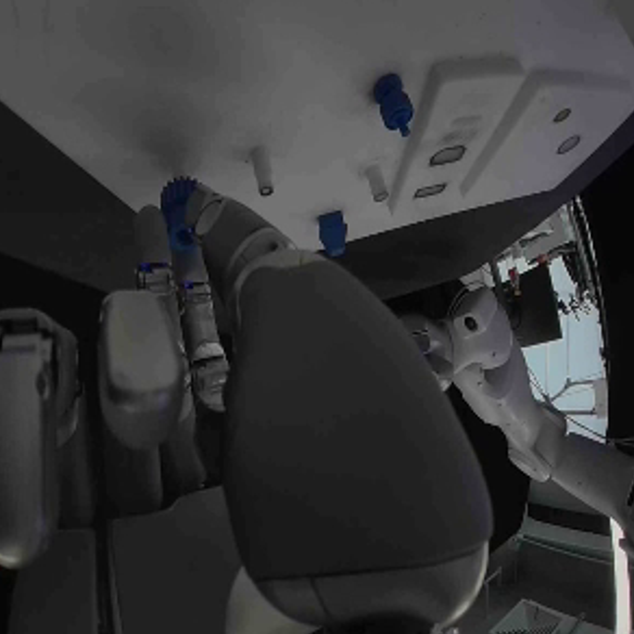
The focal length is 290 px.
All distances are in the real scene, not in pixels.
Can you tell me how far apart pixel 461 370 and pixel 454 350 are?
3.2cm

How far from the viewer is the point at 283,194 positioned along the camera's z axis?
6.85 inches

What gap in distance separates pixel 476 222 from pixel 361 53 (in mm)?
290

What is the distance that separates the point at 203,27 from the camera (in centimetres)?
6.8

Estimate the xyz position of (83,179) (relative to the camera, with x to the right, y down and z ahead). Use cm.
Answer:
(-10.8, -5.3, 10.2)

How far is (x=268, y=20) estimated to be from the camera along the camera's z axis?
75 mm

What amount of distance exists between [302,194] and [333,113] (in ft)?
0.197

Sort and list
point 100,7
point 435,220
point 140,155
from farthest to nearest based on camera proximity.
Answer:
1. point 435,220
2. point 140,155
3. point 100,7

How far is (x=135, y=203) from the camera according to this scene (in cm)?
13.1

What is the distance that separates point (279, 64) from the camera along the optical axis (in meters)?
0.091

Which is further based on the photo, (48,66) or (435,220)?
(435,220)

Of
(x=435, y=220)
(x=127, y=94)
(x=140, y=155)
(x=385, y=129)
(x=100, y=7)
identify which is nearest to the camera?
(x=100, y=7)

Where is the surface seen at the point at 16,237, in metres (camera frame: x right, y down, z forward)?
(-0.181, -0.040, 0.113)

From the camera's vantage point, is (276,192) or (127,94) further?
(276,192)

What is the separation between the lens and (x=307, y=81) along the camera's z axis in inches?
4.05

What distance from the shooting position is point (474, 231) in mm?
357

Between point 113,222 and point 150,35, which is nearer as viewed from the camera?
point 150,35

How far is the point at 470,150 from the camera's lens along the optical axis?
0.545ft

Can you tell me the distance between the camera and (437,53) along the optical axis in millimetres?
102

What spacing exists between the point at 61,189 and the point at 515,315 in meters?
1.884

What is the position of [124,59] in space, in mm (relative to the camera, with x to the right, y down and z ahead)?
(-58, -67, 65)

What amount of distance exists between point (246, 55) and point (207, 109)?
0.025 m

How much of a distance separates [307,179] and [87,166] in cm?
11.9
